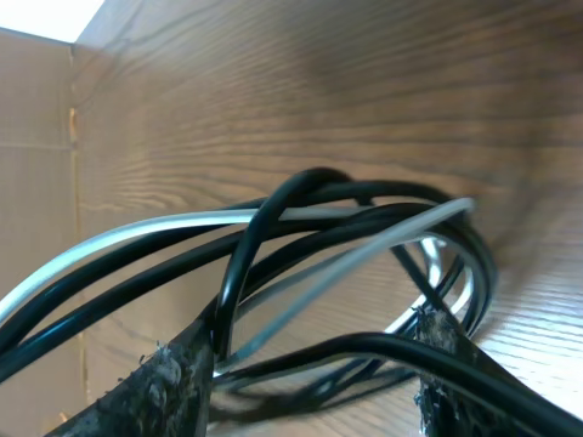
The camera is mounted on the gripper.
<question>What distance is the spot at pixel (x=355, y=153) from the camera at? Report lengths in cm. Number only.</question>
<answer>26.5</answer>
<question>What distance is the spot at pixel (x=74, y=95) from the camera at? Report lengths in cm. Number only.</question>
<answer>81.8</answer>
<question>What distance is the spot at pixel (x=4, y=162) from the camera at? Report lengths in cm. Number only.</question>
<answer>76.7</answer>
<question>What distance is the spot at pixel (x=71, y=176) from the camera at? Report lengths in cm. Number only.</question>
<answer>83.7</answer>
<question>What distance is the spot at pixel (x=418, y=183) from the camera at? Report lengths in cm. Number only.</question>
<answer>22.7</answer>
